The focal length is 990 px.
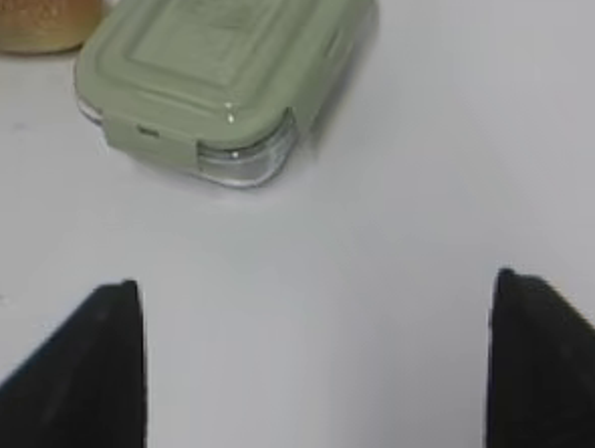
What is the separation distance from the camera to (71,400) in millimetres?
92

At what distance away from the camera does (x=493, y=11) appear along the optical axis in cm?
50.9

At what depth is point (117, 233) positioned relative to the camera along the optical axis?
454 mm

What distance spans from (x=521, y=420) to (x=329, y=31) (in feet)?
1.14

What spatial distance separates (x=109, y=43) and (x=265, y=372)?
159 mm

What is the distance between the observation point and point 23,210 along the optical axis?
0.47 m

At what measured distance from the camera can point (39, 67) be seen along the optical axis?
51.7 centimetres

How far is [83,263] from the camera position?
0.45 m

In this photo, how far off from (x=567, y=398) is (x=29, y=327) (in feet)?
1.21

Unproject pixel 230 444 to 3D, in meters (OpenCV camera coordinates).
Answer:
(-0.026, 0.085, 0.395)

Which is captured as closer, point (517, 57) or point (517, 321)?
point (517, 321)

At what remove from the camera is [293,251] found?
440 mm

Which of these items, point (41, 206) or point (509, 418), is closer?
point (509, 418)

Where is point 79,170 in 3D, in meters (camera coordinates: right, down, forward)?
(-0.104, -0.026, 0.476)

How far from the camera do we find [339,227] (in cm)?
44.5

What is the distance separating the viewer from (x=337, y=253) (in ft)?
1.43

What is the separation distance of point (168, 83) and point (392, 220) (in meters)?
0.12

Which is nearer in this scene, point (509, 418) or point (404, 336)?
point (509, 418)

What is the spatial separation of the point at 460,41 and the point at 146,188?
0.578 ft

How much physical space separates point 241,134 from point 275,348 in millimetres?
90

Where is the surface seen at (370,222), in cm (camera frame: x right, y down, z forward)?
(3.3, -0.1, 44.5)
